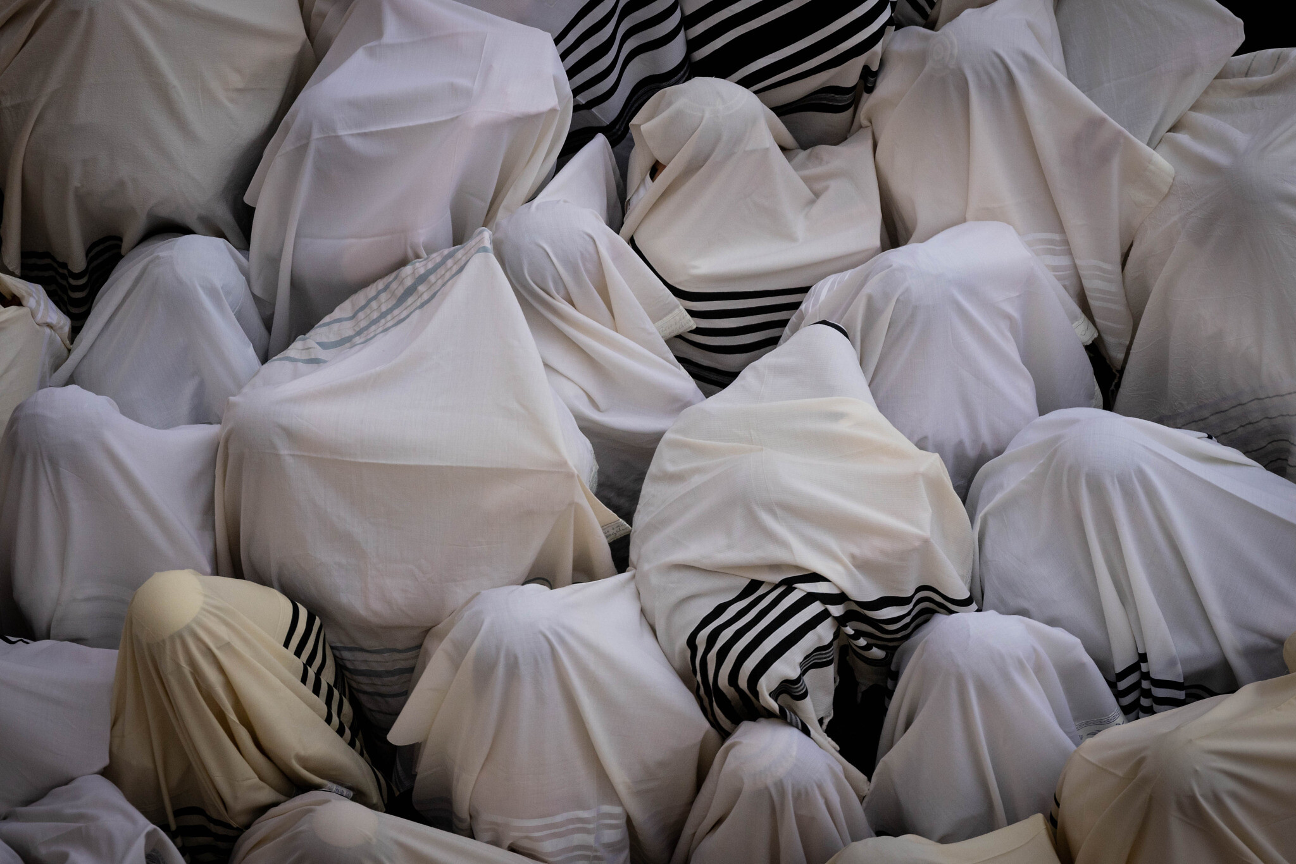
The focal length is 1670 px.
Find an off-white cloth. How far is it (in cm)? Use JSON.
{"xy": [407, 467], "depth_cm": 284.4}
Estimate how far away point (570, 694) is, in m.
2.721
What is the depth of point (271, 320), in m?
3.286
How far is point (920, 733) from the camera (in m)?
2.746
